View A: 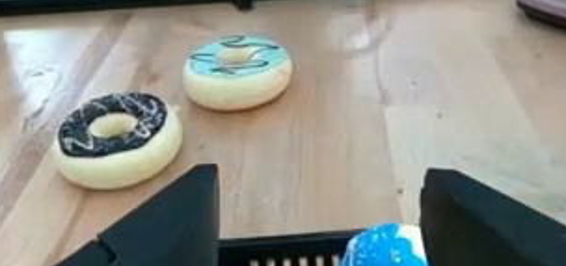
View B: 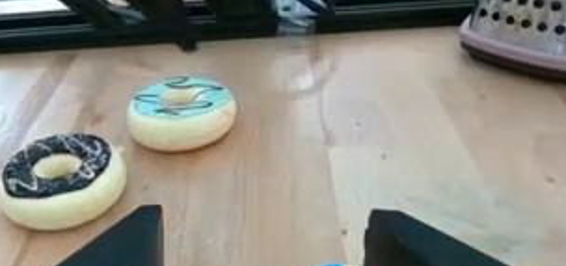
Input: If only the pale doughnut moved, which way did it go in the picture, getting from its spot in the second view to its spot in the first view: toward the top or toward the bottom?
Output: Toward the top
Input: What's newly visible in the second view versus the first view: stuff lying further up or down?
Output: Up
